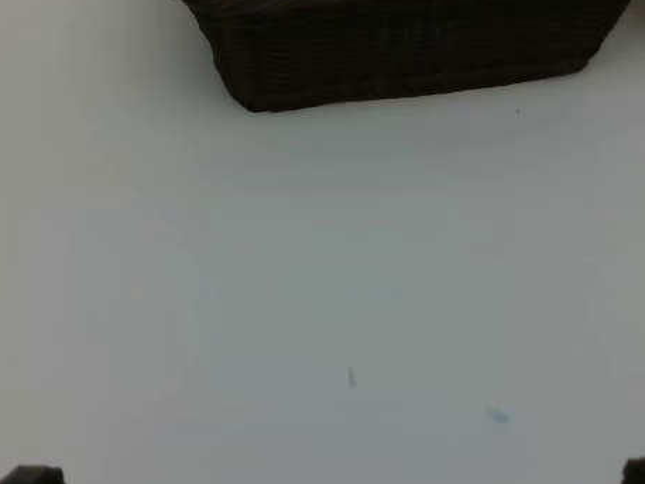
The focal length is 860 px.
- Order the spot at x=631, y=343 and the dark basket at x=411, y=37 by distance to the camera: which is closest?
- The nearer one is the spot at x=631, y=343.
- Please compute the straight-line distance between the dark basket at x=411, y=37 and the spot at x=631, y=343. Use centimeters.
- roughly 20.0 cm
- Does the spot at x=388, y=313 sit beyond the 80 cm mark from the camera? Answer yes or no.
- no
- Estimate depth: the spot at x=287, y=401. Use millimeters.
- I'd say 390 mm.
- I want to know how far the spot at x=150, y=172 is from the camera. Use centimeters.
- I'd say 48.6 cm.
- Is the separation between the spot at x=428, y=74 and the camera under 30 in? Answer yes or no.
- yes
